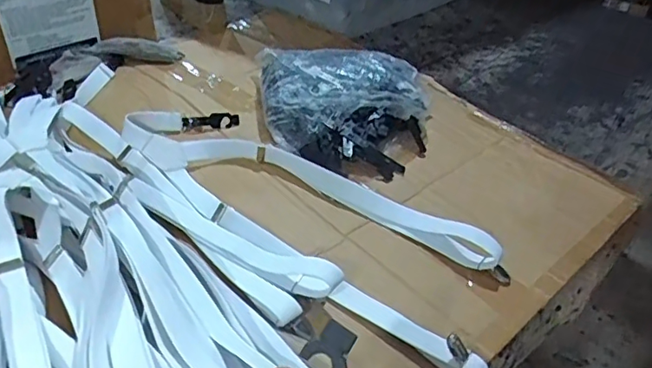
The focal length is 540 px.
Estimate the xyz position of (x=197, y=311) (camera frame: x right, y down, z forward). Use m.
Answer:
(-0.115, 0.113, 0.481)

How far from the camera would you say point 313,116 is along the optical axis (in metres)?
0.712

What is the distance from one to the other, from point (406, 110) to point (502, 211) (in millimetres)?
188

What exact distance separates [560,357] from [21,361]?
4.555ft

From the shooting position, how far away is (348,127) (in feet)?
2.366

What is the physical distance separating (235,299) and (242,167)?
222 mm

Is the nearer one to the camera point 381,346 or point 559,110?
point 381,346

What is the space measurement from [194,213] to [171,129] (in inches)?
6.49

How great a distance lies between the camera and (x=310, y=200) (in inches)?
26.14

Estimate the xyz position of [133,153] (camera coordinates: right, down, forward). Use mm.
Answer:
(-237, -38, 664)

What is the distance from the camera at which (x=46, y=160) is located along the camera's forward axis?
571 mm

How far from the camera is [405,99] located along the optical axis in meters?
0.749

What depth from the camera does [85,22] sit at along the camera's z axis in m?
0.850

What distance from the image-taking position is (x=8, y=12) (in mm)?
774

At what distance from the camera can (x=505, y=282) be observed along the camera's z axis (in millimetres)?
590

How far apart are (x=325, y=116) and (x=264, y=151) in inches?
3.62

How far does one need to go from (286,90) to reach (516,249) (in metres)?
0.358

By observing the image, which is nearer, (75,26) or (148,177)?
(148,177)

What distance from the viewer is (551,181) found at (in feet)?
2.396

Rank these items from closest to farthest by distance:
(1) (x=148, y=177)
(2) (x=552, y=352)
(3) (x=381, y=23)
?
(1) (x=148, y=177) → (3) (x=381, y=23) → (2) (x=552, y=352)

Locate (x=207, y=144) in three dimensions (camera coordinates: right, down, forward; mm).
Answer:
(-151, -50, 687)

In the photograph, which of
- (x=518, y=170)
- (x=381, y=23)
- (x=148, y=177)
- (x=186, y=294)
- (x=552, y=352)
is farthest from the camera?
(x=552, y=352)

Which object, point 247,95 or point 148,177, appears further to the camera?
point 247,95
